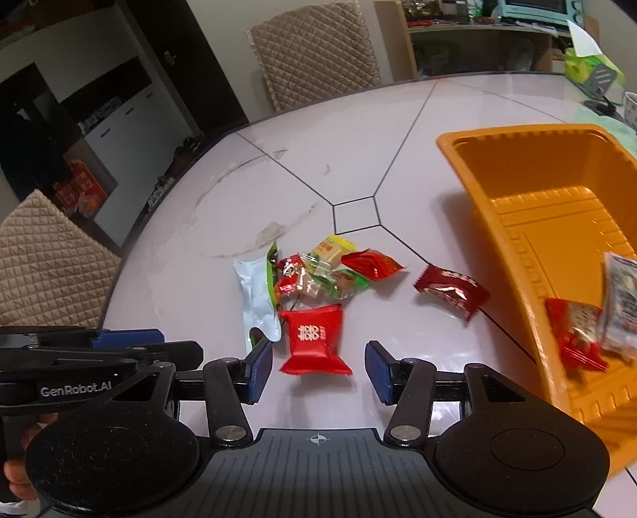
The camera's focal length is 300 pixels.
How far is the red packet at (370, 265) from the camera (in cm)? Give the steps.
Actual span ≈ 2.3 cm
Edges: (365, 276), (378, 251)
Apparent span = √((378 - 365)² + (276 - 251)²) = 28 px
Distance = focal length · actual span / apparent span = 300 · 2.3 / 28 = 24.6 cm
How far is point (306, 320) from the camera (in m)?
0.209
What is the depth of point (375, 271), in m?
0.224
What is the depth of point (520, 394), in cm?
6.4
